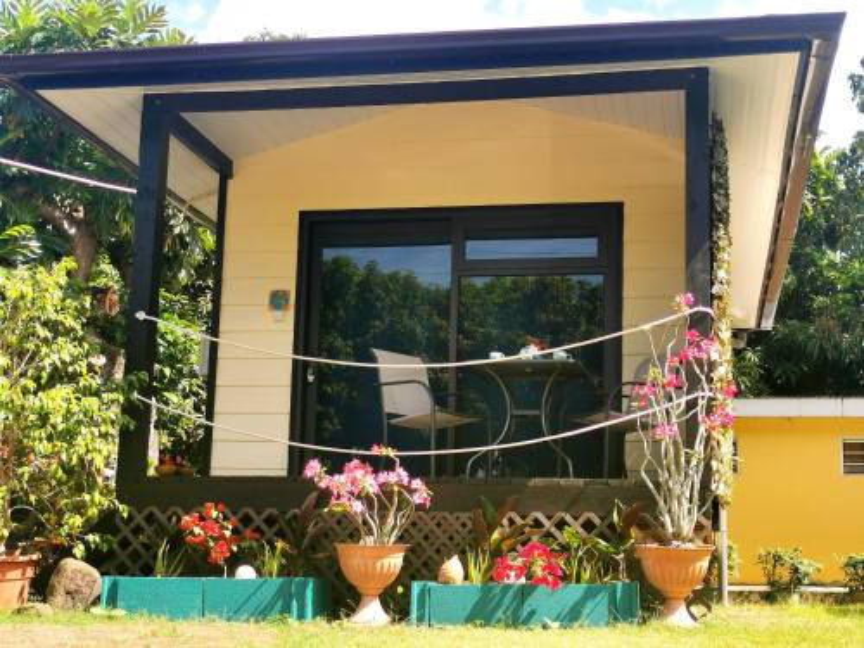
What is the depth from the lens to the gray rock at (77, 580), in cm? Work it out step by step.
Edge pixels: (48, 584), (102, 584)
True size across the line of sight ≈ 24.9 cm
Size in the image = 102 - 48 = 54 px
Focal length ≈ 1060 px
Distance from the camera = focal length · true size / size in the image = 1060 · 24.9 / 54 = 488.8 cm
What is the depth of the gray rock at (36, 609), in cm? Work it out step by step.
Edge pixels: (14, 611), (53, 613)
True size across the line of sight ≈ 17.0 cm
Size in the image = √((53 - 14)² + (613 - 611)²) = 39 px
Distance from the camera = focal length · true size / size in the image = 1060 · 17.0 / 39 = 462.1 cm
